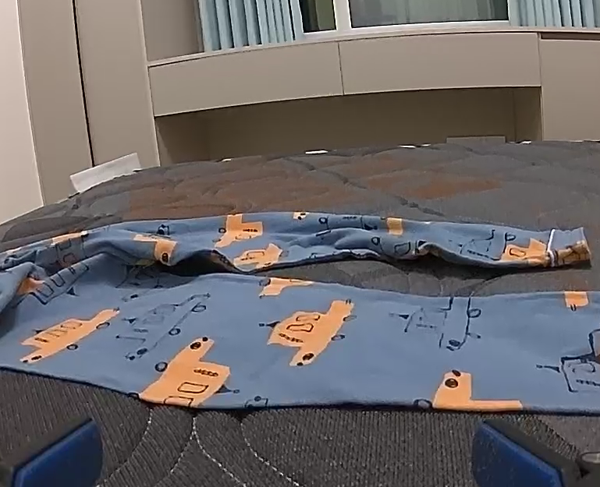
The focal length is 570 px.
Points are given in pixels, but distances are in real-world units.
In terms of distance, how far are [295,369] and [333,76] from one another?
5.602 feet

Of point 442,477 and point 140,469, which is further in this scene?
point 140,469

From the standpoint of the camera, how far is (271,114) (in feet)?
7.577

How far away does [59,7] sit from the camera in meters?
1.981

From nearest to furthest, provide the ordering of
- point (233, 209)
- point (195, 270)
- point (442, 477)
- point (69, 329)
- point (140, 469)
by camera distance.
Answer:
point (442, 477)
point (140, 469)
point (69, 329)
point (195, 270)
point (233, 209)

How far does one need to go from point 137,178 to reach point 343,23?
148.1 centimetres

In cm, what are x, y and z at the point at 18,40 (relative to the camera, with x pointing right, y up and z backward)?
(-111.0, 82.5, -202.3)

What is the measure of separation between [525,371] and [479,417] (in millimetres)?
49

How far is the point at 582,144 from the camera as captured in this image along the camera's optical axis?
1.292 m

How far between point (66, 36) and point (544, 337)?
7.074ft

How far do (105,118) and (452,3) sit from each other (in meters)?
1.623

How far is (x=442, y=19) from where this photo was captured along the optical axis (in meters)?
2.489

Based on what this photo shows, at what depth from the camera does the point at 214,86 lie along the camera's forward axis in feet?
6.465

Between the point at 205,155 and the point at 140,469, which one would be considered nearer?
the point at 140,469

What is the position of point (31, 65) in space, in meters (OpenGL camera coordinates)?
(-1.054, 0.720, -2.057)

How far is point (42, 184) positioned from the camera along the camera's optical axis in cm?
217.2

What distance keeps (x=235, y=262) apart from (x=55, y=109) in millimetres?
1892

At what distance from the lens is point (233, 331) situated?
0.370m

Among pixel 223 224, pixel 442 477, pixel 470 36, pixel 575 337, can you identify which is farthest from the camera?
pixel 470 36

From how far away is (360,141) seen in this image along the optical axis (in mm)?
2312

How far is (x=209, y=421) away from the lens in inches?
10.96

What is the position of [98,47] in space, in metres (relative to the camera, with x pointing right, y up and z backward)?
(-0.745, 0.742, -1.999)

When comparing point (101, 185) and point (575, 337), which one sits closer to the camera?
point (575, 337)
